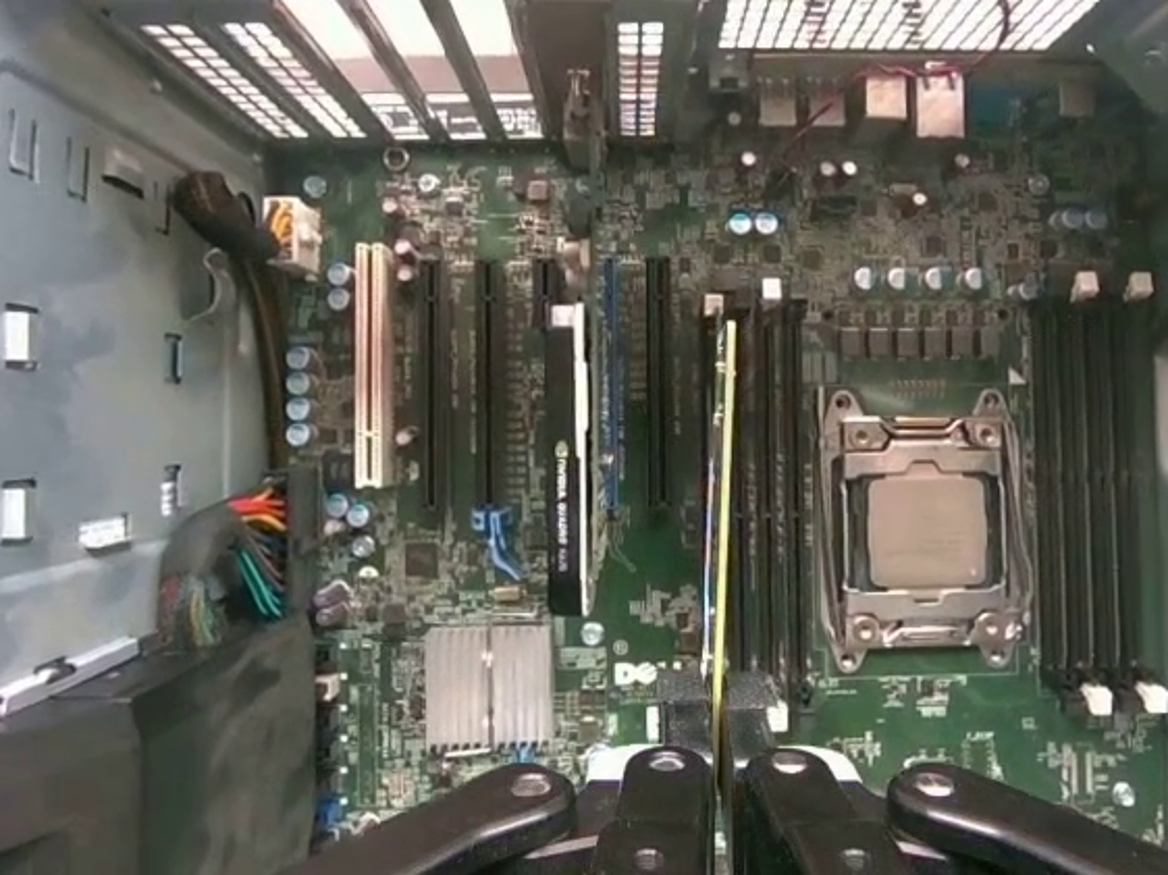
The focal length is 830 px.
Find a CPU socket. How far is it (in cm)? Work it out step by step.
Position in the image: (923, 551)
Opposite edges: (924, 418), (924, 645)
Apparent span = 645 - 418 = 227 px
True span ≈ 8.2 cm
Depth = focal length · true span / apparent span = 830 · 8.2 / 227 = 30.0 cm
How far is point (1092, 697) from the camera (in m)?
0.287
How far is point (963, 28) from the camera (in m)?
0.258
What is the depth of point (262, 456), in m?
0.290
